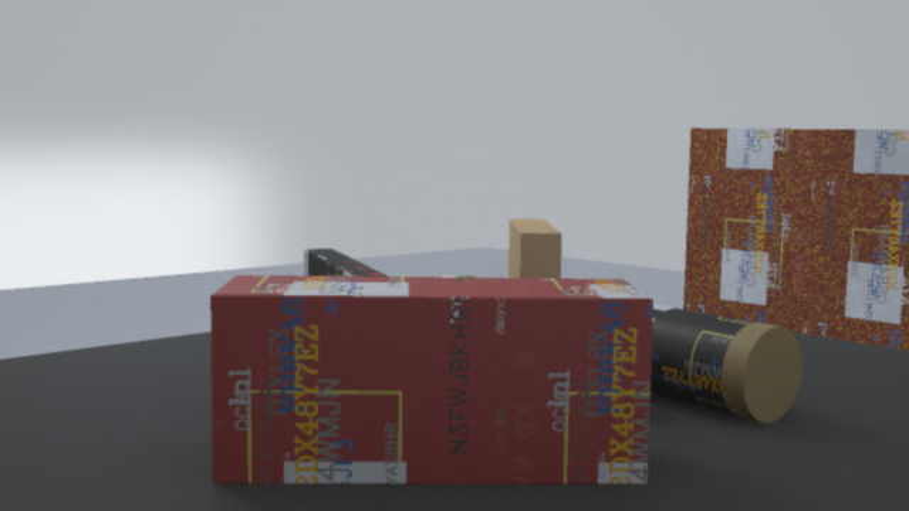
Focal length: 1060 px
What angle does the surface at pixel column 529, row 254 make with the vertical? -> ~0°
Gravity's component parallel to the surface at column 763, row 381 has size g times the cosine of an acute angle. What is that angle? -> ~0°
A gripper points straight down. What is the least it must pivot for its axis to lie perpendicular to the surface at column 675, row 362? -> ~87°
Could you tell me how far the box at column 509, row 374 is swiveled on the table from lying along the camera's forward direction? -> ~88°
